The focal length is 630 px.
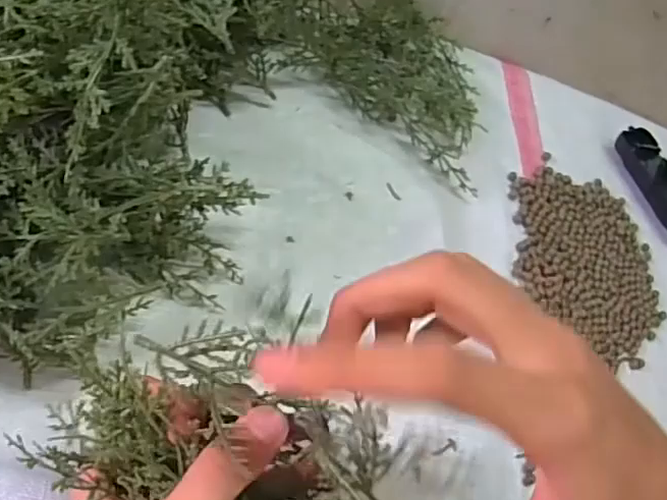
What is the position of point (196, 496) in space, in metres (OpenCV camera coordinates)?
(-0.046, 0.085, 0.203)

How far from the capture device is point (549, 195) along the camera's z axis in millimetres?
492

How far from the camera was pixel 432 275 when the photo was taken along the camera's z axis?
0.199 m

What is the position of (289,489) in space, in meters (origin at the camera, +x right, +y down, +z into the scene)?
(-0.015, 0.092, 0.229)

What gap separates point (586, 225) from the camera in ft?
1.608

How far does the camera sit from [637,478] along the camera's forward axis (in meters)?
0.180

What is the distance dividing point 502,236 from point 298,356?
1.039 ft

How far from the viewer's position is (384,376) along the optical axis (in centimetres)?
16.4

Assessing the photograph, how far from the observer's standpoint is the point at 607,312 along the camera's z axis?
45.1 cm

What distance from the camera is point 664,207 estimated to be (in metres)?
0.530

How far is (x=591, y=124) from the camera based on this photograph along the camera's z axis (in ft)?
1.884

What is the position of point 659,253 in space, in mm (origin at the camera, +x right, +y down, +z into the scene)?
(296, -9, 514)

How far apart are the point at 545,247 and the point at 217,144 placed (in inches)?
9.94

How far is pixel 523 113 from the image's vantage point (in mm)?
544
